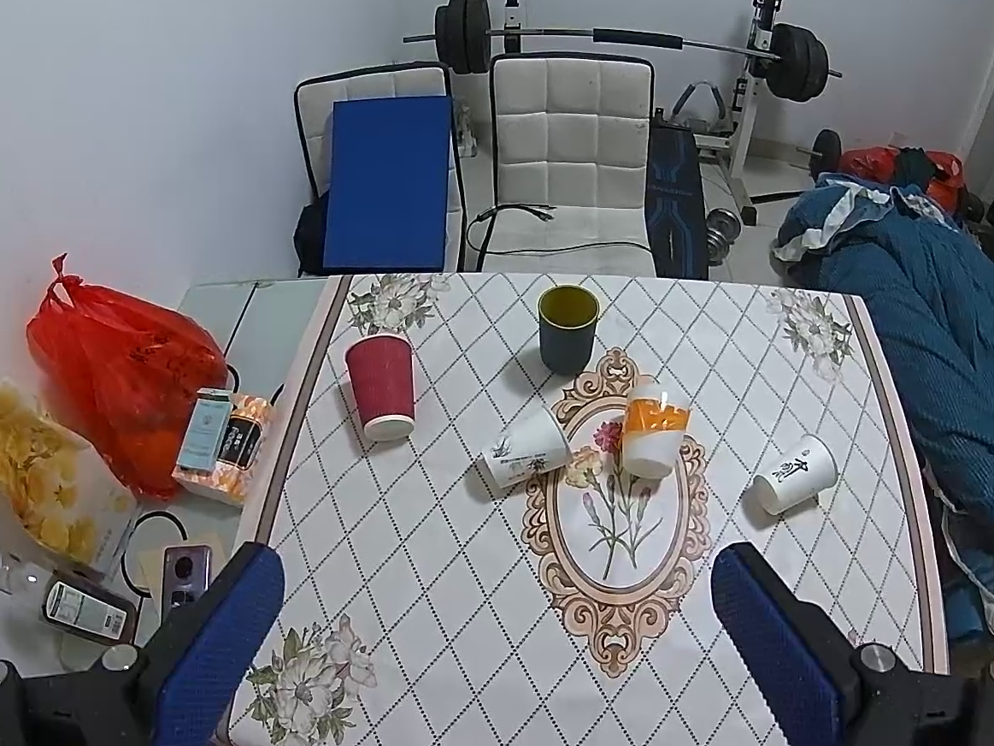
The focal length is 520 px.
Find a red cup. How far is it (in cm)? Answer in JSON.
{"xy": [379, 361], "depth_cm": 61.7}
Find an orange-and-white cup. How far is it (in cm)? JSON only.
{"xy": [654, 418], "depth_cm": 55.9}
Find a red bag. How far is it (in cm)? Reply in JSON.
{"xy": [132, 364], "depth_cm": 54.5}
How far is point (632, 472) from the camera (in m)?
0.58
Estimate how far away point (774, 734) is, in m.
0.41
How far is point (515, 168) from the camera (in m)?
1.28
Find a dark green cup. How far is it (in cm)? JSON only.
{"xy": [568, 310], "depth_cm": 63.4}
